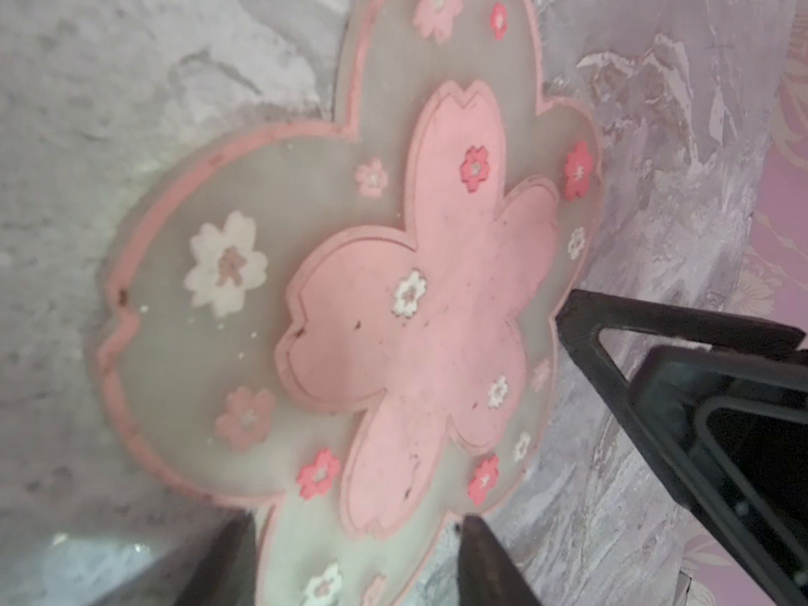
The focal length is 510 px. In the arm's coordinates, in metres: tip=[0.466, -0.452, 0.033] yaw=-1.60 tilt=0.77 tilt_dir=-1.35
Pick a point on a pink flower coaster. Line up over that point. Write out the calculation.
Pink flower coaster: at (339, 280)
Spot straight below the gripper: (299, 498)
Gap right in the image ≈ 0.011 m
Gap up in the image ≈ 0.041 m
Image right, in the arm's axes = (cos(yaw), sin(yaw)) = (cos(-1.60), sin(-1.60)) = (-0.029, -1.000)
Image up, in the arm's axes = (-sin(yaw), cos(yaw)) = (1.000, -0.029)
Move = gap right × image right + gap up × image up = 0.011 × (-0.029, -1.000) + 0.041 × (1.000, -0.029) = (0.041, -0.012) m
Goal = tip + move = (0.466, -0.452) + (0.041, -0.012) = (0.507, -0.464) m
Length of the move = √(0.041² + (-0.012)²) = 0.043 m
Lined up before the move (within 0.02 m)? 0.043 ≥ 0.02, so no
